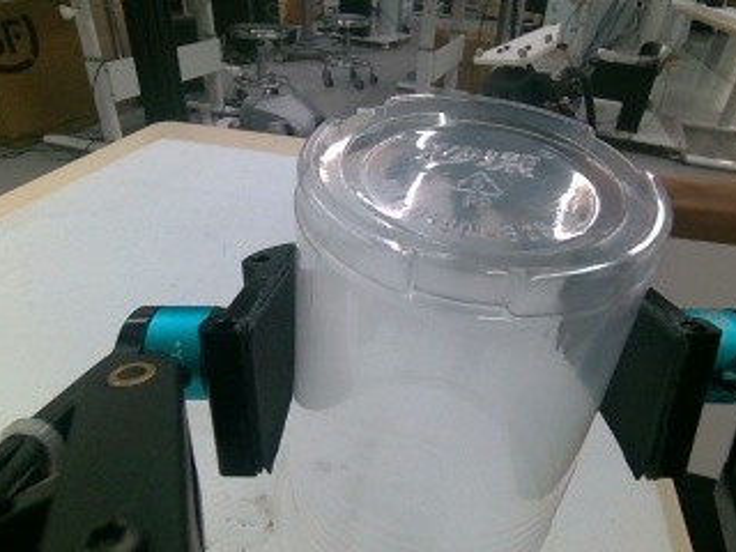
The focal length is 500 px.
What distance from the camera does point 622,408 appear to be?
89 mm

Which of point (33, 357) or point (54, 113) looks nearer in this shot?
point (33, 357)

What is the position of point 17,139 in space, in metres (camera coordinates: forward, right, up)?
(2.227, -1.522, 0.596)

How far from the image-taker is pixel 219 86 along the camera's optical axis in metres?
2.675

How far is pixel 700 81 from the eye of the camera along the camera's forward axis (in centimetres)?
338.3

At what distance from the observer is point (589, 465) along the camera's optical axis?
25.2cm

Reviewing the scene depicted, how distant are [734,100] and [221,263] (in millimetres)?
3614

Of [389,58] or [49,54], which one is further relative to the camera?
[389,58]

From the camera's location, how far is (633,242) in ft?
0.235

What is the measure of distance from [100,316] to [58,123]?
2.489 metres

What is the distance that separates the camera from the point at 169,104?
4.420ft

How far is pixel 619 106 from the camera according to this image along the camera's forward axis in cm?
253.3

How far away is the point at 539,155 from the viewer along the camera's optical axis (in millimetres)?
90

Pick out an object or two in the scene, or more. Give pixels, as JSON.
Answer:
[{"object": "clear plastic cup", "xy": [468, 300]}]

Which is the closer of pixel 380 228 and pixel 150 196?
pixel 380 228

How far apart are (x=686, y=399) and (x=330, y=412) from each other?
0.190ft

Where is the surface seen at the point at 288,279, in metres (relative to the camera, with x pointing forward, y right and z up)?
(0.090, -0.014, -0.001)

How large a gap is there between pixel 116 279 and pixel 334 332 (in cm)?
34.1
